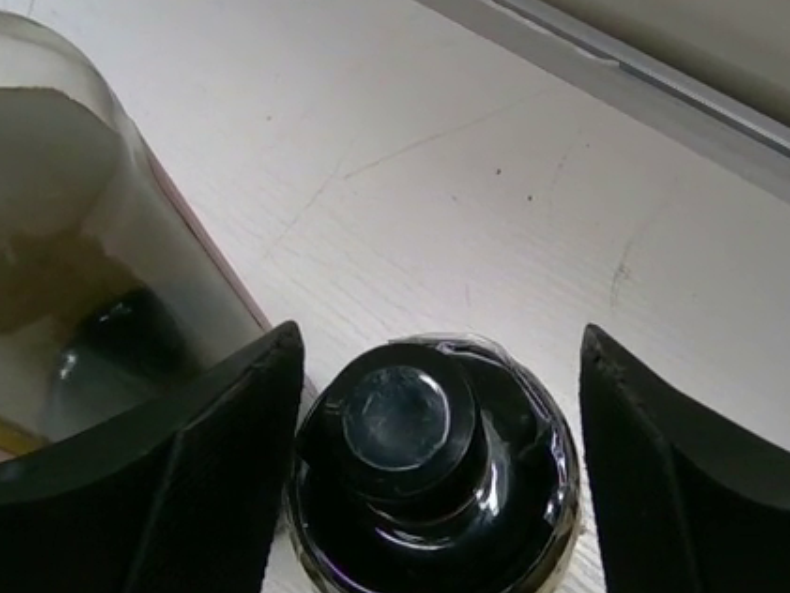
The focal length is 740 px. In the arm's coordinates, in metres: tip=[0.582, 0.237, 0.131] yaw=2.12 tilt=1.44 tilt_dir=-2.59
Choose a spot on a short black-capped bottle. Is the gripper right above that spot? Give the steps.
Short black-capped bottle: at (434, 503)
Spot straight below the gripper: (467, 486)
Gap right in the image: about 0.001 m
Gap up in the image: about -0.035 m
Image right, in the arm's axes = (cos(yaw), sin(yaw)) = (cos(2.12), sin(2.12)) = (-0.522, 0.853)
Image up, in the arm's axes = (-sin(yaw), cos(yaw)) = (-0.853, -0.522)
Move = gap right * image right + gap up * image up = 0.001 * (-0.522, 0.853) + (-0.035) * (-0.853, -0.522) = (0.029, 0.019) m
Goal = tip + move = (0.582, 0.237) + (0.029, 0.019) = (0.611, 0.256) m
Length of the move = sqrt(0.029^2 + 0.019^2) = 0.035 m
Lined up (within 0.02 m)? 0.035 >= 0.02, so no
